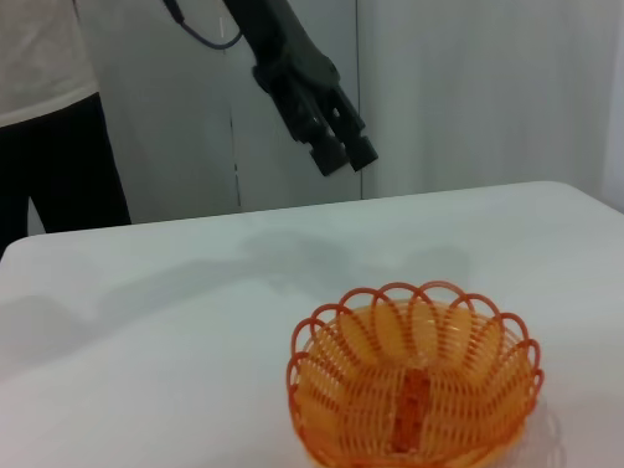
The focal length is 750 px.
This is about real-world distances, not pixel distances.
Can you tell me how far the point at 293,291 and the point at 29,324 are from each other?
0.203 meters

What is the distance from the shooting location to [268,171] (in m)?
2.086

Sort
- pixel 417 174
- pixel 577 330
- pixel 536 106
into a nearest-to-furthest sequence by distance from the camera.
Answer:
pixel 577 330, pixel 536 106, pixel 417 174

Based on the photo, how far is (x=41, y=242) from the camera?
715mm

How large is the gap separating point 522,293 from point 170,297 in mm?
284

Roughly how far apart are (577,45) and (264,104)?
3.501 ft

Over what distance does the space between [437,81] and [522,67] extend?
0.340 m

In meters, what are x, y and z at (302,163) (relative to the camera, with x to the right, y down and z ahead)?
(-0.028, -0.198, 2.100)

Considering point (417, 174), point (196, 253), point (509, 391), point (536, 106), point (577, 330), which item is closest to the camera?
point (509, 391)

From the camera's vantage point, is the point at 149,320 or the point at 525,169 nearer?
the point at 149,320

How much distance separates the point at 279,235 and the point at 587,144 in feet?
1.901

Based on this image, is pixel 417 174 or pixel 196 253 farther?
pixel 417 174

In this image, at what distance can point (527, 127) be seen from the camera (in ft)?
4.059

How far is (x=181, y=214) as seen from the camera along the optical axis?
207.7 centimetres

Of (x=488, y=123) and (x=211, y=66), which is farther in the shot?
(x=211, y=66)

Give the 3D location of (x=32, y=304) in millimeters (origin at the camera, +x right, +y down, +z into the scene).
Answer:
(-221, 56, 600)

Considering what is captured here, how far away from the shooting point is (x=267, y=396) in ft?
1.575

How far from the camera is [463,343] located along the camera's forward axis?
480mm

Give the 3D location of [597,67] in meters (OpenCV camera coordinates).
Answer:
(0.391, -0.228, 1.038)

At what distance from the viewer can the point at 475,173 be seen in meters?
1.446

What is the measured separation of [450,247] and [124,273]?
0.963 ft

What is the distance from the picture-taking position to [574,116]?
1109mm

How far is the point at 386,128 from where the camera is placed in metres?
1.894
